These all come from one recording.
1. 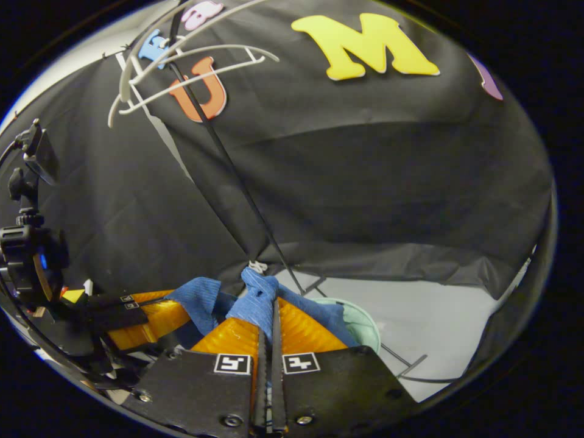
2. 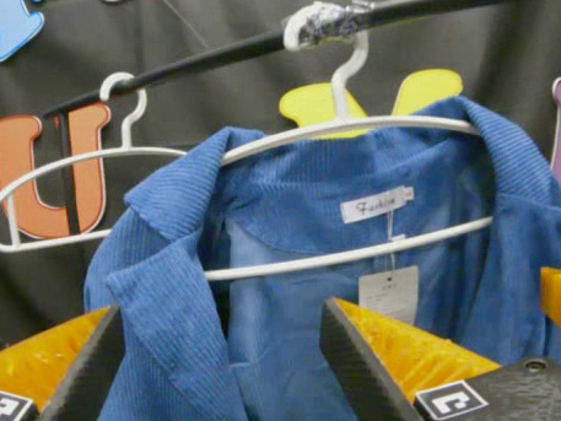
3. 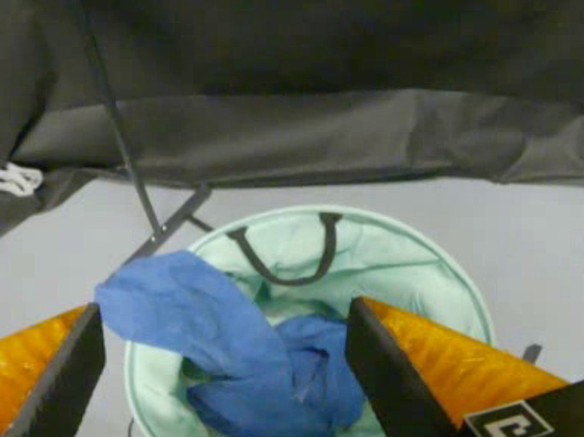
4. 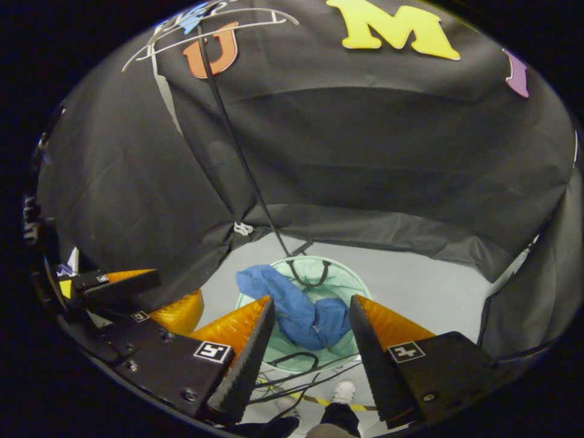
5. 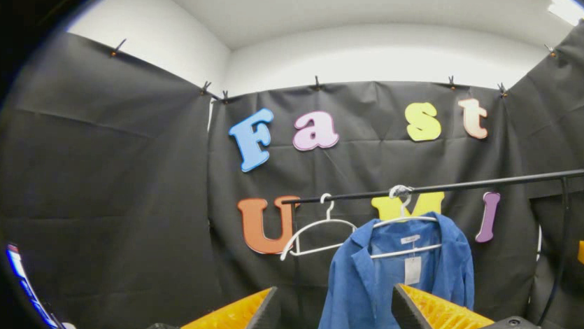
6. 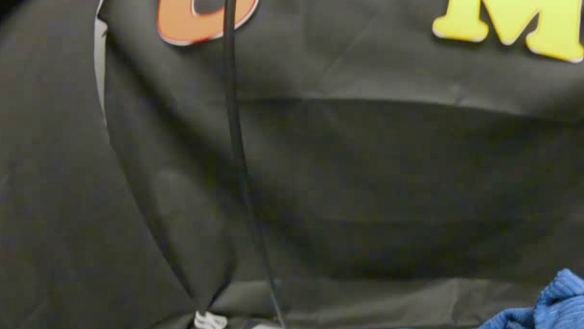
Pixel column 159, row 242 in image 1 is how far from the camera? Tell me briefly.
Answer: Roughly 914 millimetres from the viewpoint.
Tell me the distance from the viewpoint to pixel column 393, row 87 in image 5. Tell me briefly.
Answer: 1022 millimetres.
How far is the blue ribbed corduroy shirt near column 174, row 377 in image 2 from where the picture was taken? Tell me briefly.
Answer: 209 millimetres or so.
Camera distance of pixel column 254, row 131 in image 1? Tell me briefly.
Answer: It's roughly 581 millimetres from the lens.
